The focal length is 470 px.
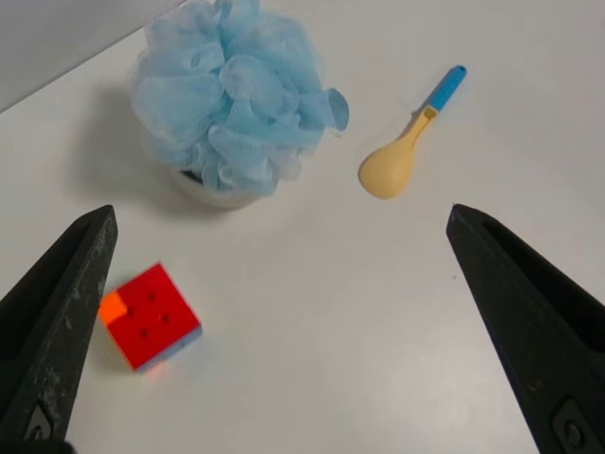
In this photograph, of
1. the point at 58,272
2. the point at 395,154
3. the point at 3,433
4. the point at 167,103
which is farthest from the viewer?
the point at 395,154

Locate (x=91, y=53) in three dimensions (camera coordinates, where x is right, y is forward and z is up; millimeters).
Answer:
(-210, 439, 173)

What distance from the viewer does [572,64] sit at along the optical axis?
0.518 meters

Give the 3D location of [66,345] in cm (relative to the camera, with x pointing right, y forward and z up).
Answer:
(-4.3, 8.0, -2.2)

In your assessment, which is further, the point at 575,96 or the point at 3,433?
the point at 575,96

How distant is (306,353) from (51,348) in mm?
320

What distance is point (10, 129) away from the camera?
0.402m

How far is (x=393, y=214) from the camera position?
432mm

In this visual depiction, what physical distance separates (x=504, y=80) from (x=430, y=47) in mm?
80

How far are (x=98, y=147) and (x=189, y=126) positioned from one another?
15.9cm

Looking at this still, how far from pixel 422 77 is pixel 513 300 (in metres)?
0.426

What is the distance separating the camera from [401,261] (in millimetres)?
419

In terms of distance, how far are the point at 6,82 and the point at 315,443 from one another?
1.340 ft

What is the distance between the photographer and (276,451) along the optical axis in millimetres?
353

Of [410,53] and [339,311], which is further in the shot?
[410,53]

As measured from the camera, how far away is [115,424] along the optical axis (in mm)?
337

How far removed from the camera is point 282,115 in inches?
11.82

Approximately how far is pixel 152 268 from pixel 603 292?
387 millimetres

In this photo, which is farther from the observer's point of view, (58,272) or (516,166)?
(516,166)

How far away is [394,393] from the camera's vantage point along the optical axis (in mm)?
383

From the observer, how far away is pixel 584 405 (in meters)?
0.079

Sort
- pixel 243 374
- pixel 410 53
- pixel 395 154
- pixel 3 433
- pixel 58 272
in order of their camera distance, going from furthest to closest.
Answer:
pixel 410 53
pixel 395 154
pixel 243 374
pixel 58 272
pixel 3 433

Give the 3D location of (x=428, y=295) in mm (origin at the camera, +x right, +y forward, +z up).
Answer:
(105, 414, -58)
